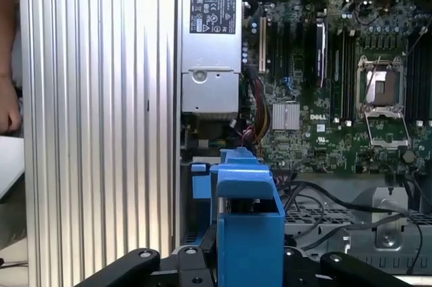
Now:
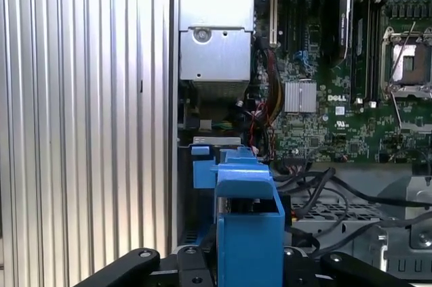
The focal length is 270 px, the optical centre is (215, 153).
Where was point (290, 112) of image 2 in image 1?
[277, 129]
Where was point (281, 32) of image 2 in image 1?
[269, 61]
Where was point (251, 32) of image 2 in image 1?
[238, 73]
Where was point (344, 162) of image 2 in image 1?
[325, 173]
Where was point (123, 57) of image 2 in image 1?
[132, 81]
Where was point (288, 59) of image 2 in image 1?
[275, 83]
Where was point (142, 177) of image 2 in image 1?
[149, 184]
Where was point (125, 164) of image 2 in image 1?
[133, 174]
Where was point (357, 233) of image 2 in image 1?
[329, 235]
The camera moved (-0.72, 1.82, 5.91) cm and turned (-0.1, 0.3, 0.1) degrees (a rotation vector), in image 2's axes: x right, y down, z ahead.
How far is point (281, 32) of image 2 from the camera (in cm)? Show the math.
Same point in image 1: (269, 61)
Lens distortion: small
Without the rotation = (269, 61) rotated by (0.1, -0.3, -0.1) degrees = (267, 60)
Shift in y = 60 − 32 = 28 px
Pixels from centre = 60 − 153 = -93 px
Depth = (focal length × move down − pixels from centre × move ahead) ÷ shift = (270 × 1.82 − (-93) × 5.91) ÷ 28 = (491.4 − (-549.63)) ÷ 28 = 1041.03 ÷ 28 = 37.2 cm
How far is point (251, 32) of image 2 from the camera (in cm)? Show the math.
Same point in image 1: (238, 73)
Lens distortion: small
Without the rotation = (238, 73) rotated by (0.1, -0.3, -0.1) degrees = (236, 72)
Shift in y = 72 − 32 = 40 px
Pixels from centre = 72 − 153 = -81 px
Depth = (focal length × move down − pixels from centre × move ahead) ÷ shift = (270 × 1.82 − (-81) × 5.91) ÷ 40 = (491.4 − (-478.71)) ÷ 40 = 970.11 ÷ 40 = 24.3 cm
